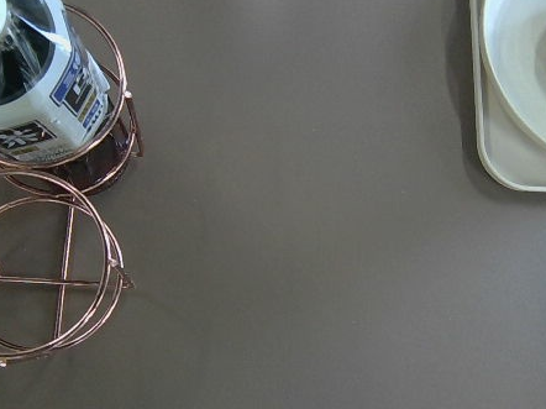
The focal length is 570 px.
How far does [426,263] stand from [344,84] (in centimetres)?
14.3

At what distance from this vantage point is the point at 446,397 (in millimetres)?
390

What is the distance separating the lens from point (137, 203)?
0.384 metres

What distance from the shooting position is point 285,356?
0.378m

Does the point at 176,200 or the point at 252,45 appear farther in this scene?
the point at 252,45

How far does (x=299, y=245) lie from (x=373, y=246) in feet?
0.174

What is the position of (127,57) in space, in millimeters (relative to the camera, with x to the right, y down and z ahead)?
(-101, -102, 404)

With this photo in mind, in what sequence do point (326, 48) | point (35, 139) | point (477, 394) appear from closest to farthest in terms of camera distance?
point (35, 139) → point (477, 394) → point (326, 48)

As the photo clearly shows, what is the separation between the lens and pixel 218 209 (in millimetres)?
392

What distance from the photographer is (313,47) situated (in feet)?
1.406

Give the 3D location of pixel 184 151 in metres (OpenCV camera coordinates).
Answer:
(-0.061, -0.036, 0.396)

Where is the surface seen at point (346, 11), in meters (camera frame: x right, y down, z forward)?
(0.055, -0.144, 0.439)

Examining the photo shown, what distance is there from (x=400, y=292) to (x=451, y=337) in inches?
1.88

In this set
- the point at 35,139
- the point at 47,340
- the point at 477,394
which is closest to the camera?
the point at 35,139

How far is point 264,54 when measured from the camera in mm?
421

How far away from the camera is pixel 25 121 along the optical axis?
21.9cm

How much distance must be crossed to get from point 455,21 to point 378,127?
0.110 meters

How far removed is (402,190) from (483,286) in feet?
0.294

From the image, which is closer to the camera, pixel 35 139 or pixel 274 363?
pixel 35 139

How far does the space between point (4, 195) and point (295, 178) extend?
0.638ft

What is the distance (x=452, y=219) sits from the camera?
0.419 metres

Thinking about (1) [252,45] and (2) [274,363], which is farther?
(1) [252,45]

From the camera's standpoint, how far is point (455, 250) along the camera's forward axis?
0.414m
